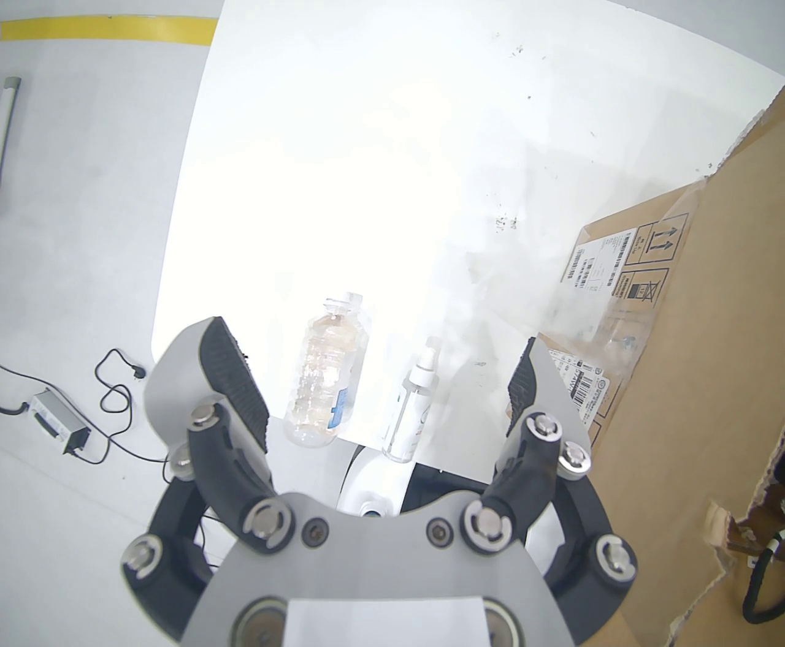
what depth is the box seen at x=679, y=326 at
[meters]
0.143 metres

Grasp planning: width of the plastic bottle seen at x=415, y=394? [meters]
0.038 metres

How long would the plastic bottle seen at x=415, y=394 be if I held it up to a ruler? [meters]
0.138 metres

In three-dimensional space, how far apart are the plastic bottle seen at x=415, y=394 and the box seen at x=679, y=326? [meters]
0.234 metres

